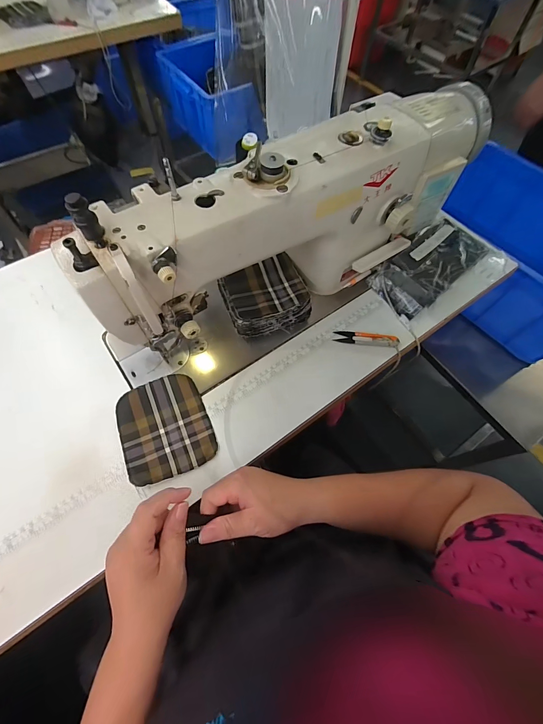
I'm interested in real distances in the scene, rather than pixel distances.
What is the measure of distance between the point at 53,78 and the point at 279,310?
1.549m

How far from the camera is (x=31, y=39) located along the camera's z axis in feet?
2.996

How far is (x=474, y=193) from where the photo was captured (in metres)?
0.983

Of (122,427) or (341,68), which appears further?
(341,68)

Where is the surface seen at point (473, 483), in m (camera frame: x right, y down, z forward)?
(0.231, 0.138, 0.360)

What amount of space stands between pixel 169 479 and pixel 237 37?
2.280 feet

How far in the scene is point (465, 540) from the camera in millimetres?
278

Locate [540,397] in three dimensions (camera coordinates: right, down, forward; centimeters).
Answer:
(62.8, 8.2, 73.5)

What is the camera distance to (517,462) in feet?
3.805

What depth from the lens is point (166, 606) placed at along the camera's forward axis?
276mm

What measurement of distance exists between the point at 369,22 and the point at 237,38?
1.869 meters

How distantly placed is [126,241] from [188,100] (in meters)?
1.033

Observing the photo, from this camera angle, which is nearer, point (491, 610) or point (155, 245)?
point (491, 610)

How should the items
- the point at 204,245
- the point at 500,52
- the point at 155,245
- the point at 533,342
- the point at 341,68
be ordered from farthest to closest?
the point at 500,52 → the point at 533,342 → the point at 341,68 → the point at 204,245 → the point at 155,245

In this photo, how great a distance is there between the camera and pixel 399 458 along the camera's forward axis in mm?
1047

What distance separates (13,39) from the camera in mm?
902

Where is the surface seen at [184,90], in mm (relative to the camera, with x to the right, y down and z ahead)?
(-271, -847, 984)

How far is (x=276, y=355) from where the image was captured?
19.32 inches

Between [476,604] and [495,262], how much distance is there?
1.773ft

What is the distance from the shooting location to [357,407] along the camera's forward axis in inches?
43.93

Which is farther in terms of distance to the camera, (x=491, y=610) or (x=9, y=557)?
(x=9, y=557)

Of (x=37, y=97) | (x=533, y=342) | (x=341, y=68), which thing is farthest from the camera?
(x=37, y=97)

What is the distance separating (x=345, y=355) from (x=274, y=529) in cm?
27.5
